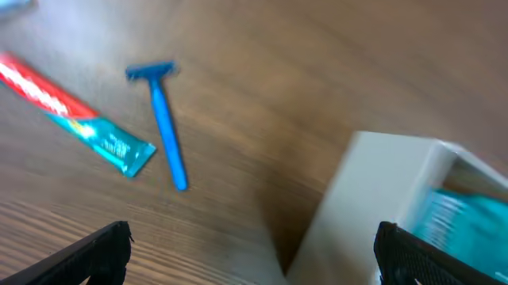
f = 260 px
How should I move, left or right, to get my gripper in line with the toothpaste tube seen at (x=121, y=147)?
left
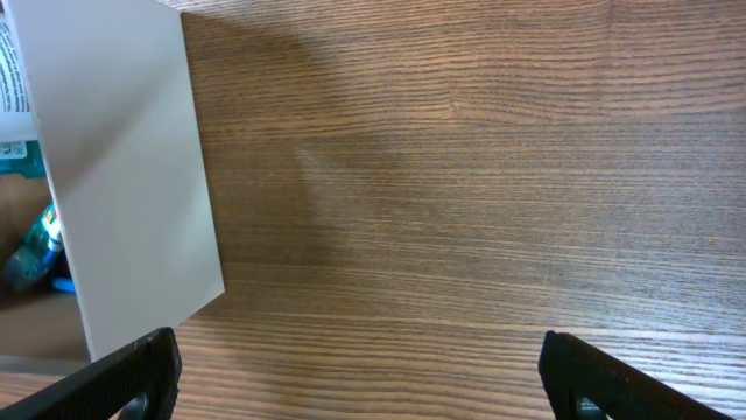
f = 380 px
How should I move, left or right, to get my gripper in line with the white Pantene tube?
left
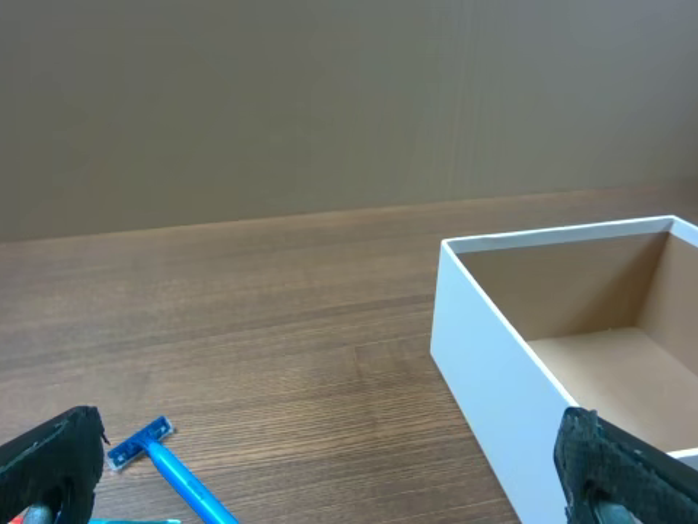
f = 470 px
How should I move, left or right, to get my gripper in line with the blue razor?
left
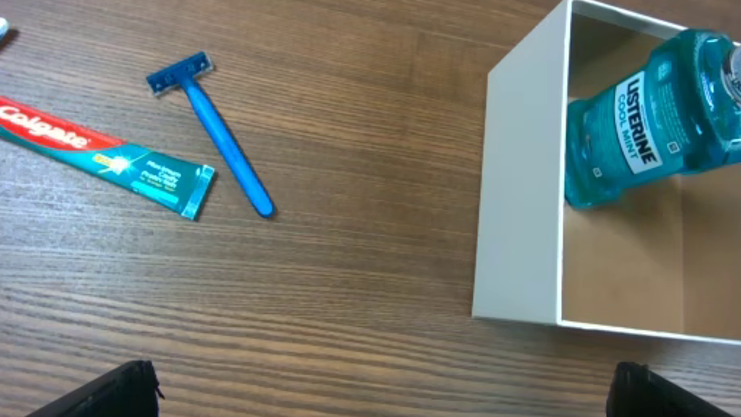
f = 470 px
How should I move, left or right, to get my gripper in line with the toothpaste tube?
left
